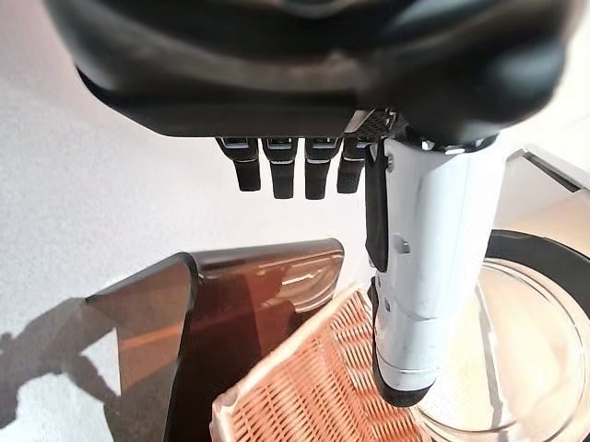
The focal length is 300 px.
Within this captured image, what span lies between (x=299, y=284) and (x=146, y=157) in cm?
49.9

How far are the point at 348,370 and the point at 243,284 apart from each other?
208 millimetres

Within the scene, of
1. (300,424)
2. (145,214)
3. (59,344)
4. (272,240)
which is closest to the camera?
(300,424)

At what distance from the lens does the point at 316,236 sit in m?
1.017

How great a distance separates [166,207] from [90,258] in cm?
18.3

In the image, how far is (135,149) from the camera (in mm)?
664

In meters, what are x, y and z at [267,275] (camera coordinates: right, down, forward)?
(-0.041, 0.068, 0.343)

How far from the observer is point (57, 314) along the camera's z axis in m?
0.453

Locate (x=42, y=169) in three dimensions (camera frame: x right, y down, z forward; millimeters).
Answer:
(-451, -82, 515)

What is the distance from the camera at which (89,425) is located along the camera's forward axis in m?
0.433

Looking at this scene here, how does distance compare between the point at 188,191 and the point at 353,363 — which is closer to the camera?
the point at 353,363

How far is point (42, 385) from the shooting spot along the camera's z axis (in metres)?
0.411

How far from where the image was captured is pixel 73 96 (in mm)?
609

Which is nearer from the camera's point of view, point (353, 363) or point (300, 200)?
point (353, 363)

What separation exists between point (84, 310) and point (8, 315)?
0.294 feet

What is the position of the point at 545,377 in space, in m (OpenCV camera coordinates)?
(0.332, 0.220, 0.407)

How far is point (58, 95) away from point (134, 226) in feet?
0.982

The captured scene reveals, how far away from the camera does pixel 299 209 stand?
3.295ft

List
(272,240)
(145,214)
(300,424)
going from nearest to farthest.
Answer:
(300,424) < (145,214) < (272,240)

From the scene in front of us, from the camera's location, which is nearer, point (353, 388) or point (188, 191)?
point (353, 388)

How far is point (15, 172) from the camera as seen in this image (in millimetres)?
486

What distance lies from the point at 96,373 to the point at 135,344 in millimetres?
64

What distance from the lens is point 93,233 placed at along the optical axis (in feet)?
1.748
